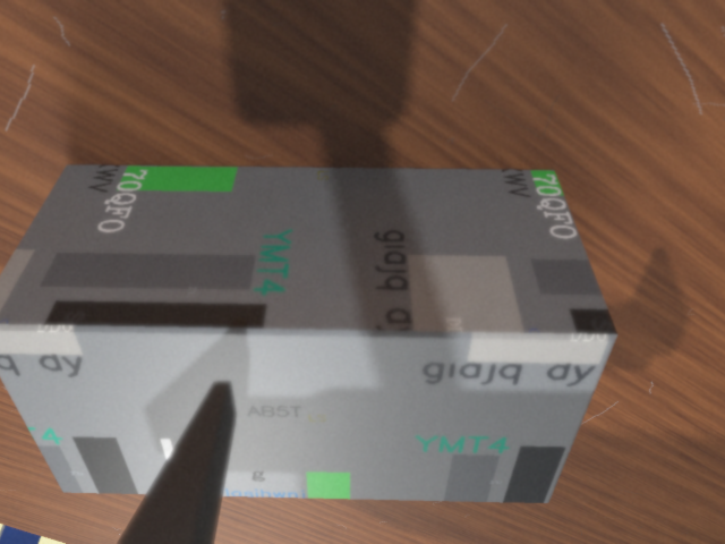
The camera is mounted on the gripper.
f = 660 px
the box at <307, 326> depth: 11.7 cm
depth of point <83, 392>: 12.8 cm
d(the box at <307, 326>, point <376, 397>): 2.2 cm
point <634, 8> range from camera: 13.2 cm
